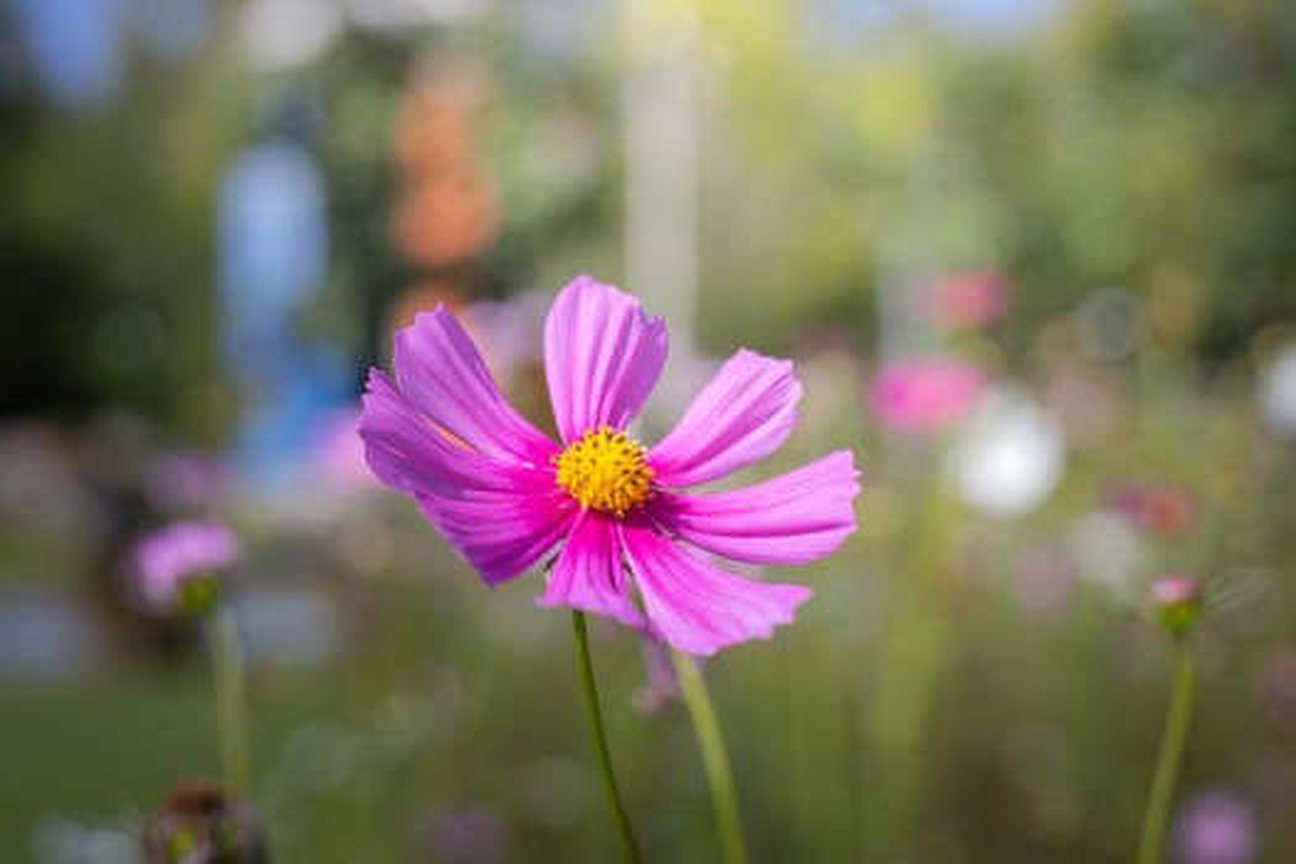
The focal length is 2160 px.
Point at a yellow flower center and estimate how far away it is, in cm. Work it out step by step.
Pixel: (606, 472)
Edges: (559, 455), (650, 490)
Size in pixels = sqrt((650 - 559)^2 + (490 - 455)^2) = 97 px
Actual size ≈ 1.5 cm
Depth = focal length * actual size / size in pixels = 2160 * 1.5 / 97 = 33.4 cm
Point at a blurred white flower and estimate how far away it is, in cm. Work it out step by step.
Pixel: (1008, 452)
Edges: (988, 514), (1025, 391)
Size in pixels = sqrt((1025 - 988)^2 + (514 - 391)^2) = 128 px
Actual size ≈ 7.2 cm
Depth = focal length * actual size / size in pixels = 2160 * 7.2 / 128 = 121.5 cm
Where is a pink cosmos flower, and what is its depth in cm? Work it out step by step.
Pixel: (608, 475)
Edges: (371, 386), (830, 549)
Size in pixels = sqrt((830 - 371)^2 + (549 - 386)^2) = 487 px
Actual size ≈ 7.0 cm
Depth = focal length * actual size / size in pixels = 2160 * 7.0 / 487 = 31.0 cm
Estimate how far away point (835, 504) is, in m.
0.290
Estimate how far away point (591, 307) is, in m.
0.316
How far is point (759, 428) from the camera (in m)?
0.321
